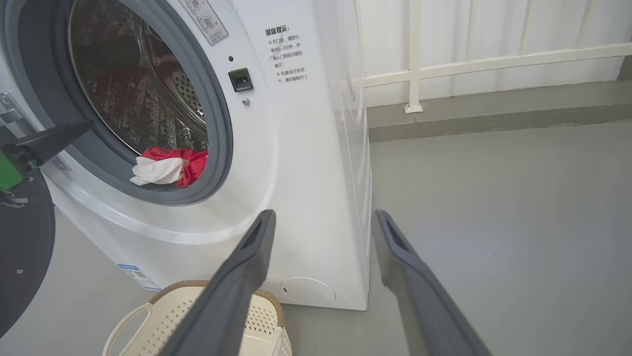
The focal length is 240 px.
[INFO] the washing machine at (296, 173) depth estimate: 273 mm
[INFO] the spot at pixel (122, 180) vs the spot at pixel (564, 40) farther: The spot at pixel (564, 40)
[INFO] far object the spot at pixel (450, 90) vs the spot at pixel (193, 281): The spot at pixel (450, 90)
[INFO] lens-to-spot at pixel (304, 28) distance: 188 mm
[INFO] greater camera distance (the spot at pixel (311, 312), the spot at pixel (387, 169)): The spot at pixel (387, 169)
